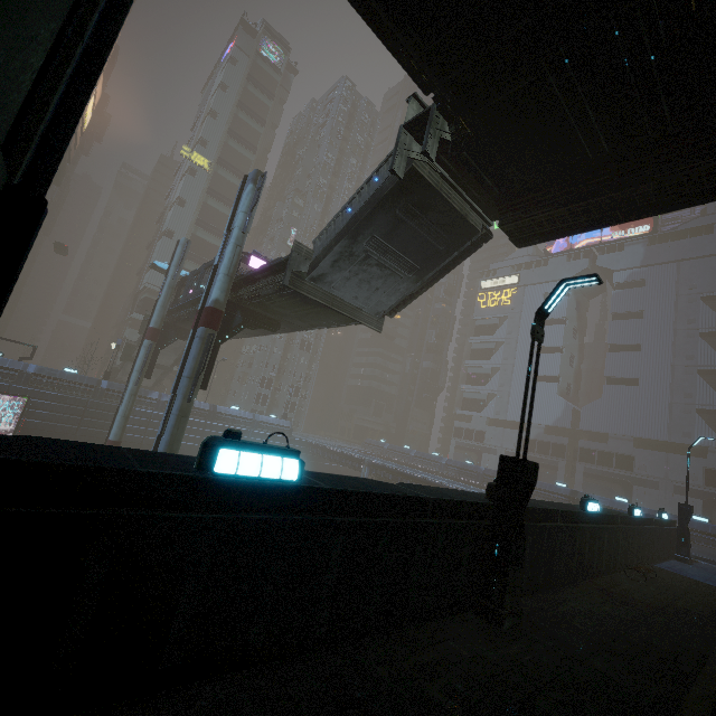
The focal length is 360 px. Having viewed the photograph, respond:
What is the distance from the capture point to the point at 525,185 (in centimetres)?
1083

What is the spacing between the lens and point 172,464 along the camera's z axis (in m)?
4.05

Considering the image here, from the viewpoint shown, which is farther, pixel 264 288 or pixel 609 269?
pixel 609 269

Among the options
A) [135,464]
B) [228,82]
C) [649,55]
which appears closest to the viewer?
[135,464]

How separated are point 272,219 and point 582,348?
71.8 m

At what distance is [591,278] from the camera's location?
7.20 metres

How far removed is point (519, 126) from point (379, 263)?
6.66m

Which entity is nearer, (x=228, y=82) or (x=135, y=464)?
(x=135, y=464)

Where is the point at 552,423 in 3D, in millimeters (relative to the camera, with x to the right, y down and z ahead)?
(36496, 12306, 67312)

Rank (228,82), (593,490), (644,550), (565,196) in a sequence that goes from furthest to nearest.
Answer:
(228,82) → (593,490) → (644,550) → (565,196)

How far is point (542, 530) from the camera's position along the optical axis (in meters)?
8.96

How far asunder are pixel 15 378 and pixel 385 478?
1495 inches

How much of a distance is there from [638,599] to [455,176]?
1426cm

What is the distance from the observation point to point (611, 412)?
6084 centimetres

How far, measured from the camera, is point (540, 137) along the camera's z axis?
9164 millimetres

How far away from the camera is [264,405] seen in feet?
211

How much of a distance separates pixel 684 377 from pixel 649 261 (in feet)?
71.5

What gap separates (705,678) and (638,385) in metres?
66.7

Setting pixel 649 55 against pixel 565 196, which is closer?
pixel 649 55

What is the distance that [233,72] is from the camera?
66.2 meters

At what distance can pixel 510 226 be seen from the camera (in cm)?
1191

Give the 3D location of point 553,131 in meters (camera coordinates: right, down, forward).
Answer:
(4.87, -5.66, 8.94)

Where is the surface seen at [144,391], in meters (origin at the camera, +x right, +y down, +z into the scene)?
(-24.11, 3.73, 40.50)
